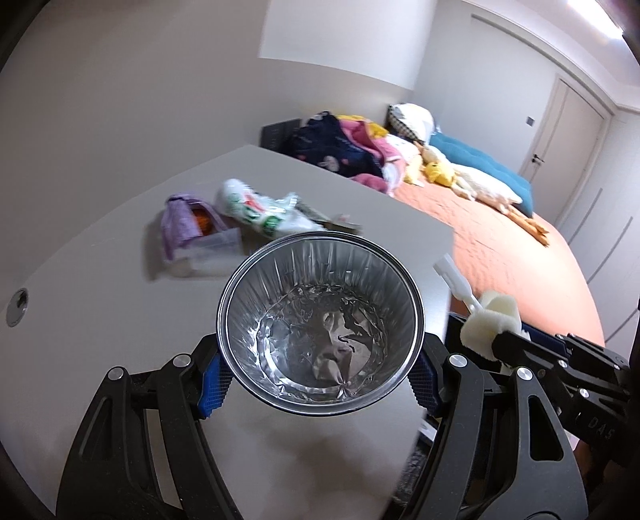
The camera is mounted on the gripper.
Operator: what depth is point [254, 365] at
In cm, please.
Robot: I'd say 8.7 centimetres.
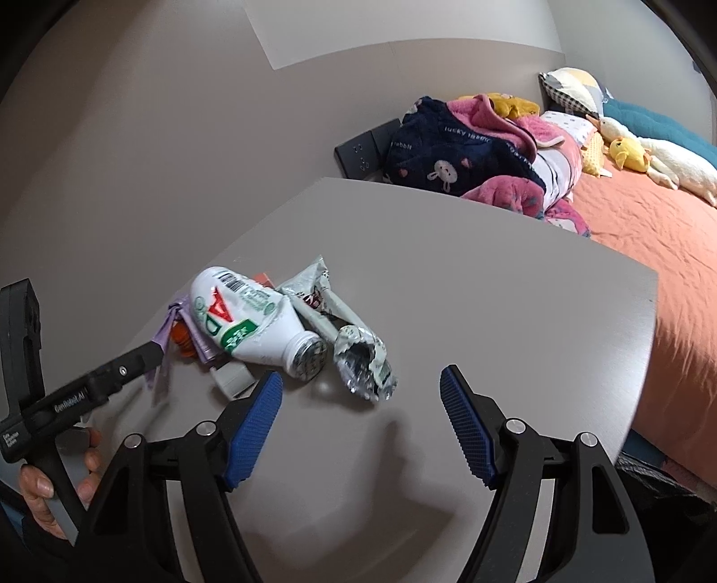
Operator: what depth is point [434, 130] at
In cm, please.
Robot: I'd say 40.1 centimetres.
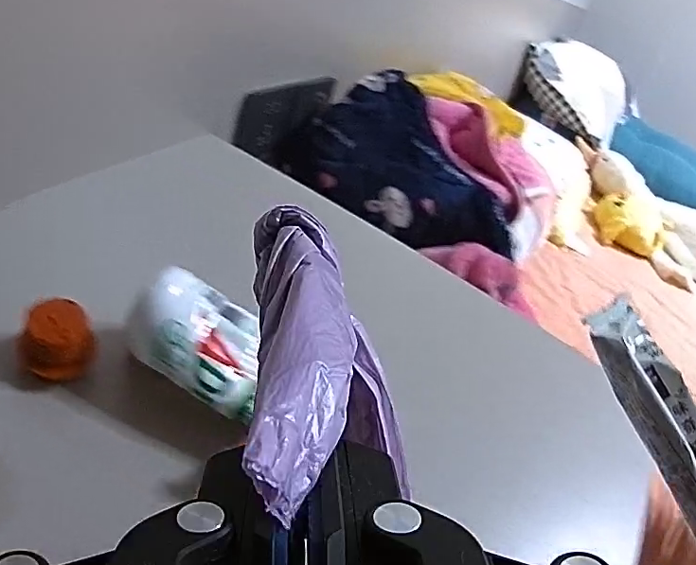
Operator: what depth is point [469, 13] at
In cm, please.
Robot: I'd say 104.4 centimetres.
